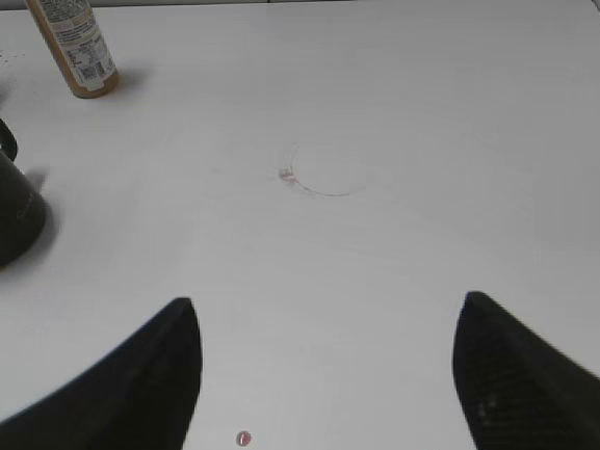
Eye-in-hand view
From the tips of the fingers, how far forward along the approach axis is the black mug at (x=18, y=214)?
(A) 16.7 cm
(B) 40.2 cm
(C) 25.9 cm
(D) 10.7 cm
C
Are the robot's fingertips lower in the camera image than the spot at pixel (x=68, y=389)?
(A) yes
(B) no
B
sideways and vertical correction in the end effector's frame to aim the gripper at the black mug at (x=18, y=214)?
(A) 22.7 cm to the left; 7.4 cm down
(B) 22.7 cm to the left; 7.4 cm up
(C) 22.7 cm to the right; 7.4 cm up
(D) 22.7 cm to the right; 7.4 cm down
A
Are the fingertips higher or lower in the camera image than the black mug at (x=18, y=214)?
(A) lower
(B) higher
A
